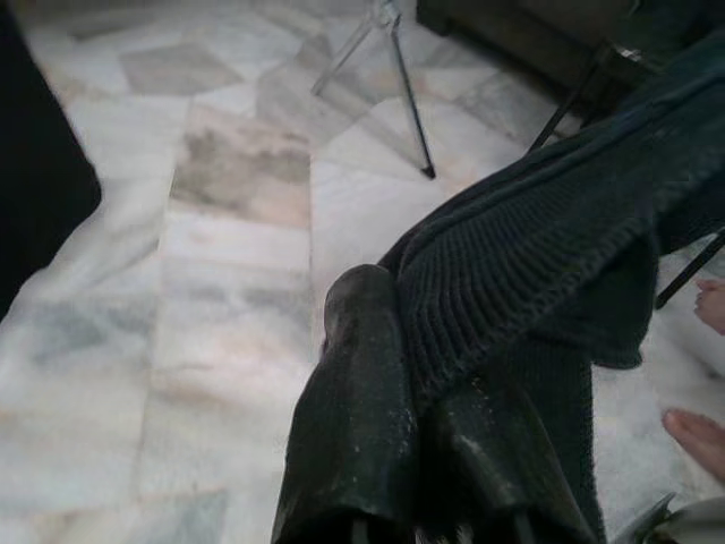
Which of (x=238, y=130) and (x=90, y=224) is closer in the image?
(x=90, y=224)

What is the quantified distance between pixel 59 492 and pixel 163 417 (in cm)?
15.7

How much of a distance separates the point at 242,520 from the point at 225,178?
0.679m

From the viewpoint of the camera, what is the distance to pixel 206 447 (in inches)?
26.99

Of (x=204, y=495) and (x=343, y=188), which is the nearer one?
(x=204, y=495)

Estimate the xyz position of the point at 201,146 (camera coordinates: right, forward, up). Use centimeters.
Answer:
(-37.7, 104.5, 30.0)

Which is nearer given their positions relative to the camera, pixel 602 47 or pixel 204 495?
pixel 204 495

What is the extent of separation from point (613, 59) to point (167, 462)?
1.006 metres

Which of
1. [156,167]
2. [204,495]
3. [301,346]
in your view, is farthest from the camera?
[156,167]

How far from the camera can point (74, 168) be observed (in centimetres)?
75.9

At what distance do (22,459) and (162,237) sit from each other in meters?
0.428

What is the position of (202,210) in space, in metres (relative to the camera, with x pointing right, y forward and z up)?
(-0.335, 0.938, 0.136)

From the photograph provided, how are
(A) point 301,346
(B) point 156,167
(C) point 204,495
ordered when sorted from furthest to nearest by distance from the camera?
1. (B) point 156,167
2. (A) point 301,346
3. (C) point 204,495

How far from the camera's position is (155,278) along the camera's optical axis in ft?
2.741

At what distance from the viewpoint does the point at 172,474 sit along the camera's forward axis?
65.8cm

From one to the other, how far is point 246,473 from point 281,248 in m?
0.420

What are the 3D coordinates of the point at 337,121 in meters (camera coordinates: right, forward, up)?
(-0.067, 1.152, 0.394)

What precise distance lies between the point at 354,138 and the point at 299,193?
23.4 cm

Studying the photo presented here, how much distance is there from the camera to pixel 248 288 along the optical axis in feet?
2.781

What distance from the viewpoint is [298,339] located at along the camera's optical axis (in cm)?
80.5

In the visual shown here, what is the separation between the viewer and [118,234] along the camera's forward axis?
881mm

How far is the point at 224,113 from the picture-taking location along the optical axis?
1.121 m

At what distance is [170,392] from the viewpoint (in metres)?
0.720
